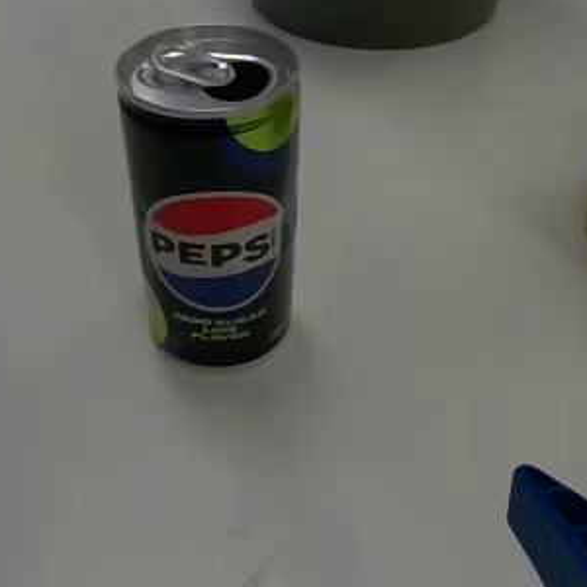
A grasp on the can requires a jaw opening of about 5cm.
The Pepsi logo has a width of 4cm.
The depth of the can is 21cm.
